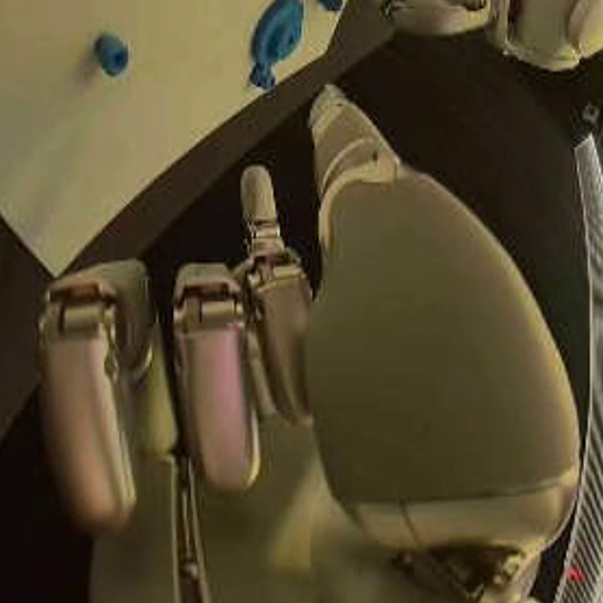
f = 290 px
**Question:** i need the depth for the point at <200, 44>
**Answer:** About 16.6 centimeters

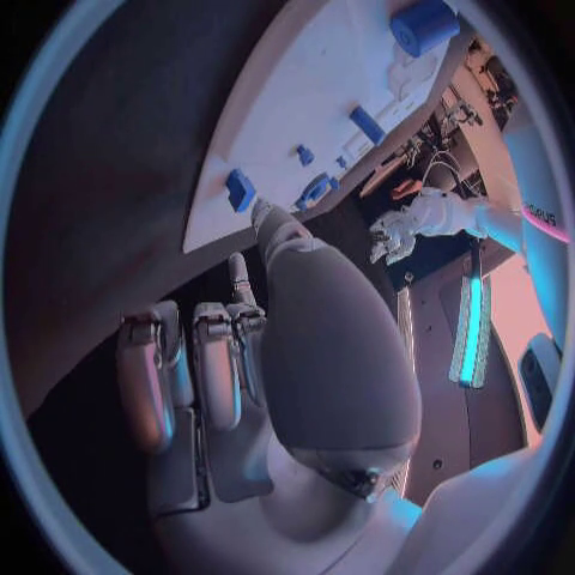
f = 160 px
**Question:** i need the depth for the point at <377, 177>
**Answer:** About 132.4 centimeters

